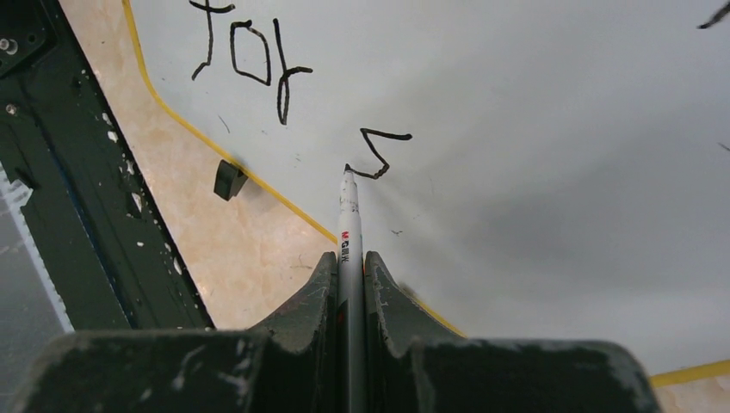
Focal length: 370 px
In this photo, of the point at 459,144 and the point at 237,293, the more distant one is the point at 237,293.
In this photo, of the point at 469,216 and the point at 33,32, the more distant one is the point at 33,32.
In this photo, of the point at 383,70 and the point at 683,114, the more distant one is the point at 383,70.
